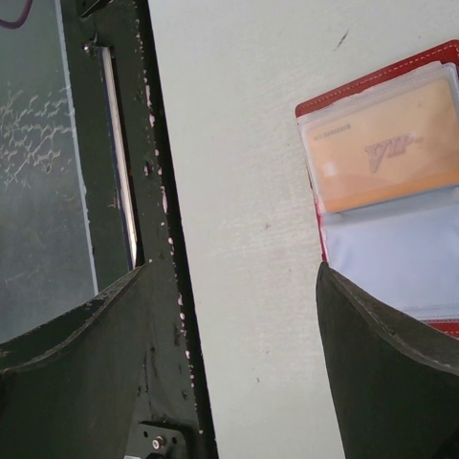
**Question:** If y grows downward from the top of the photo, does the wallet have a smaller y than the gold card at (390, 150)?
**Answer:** No

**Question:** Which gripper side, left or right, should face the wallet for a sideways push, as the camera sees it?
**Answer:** Right

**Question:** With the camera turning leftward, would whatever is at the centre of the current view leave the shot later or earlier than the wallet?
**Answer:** Later

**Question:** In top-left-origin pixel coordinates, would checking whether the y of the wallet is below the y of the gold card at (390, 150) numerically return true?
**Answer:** No

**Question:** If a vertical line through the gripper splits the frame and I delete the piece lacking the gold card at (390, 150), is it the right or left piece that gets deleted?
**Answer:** Left

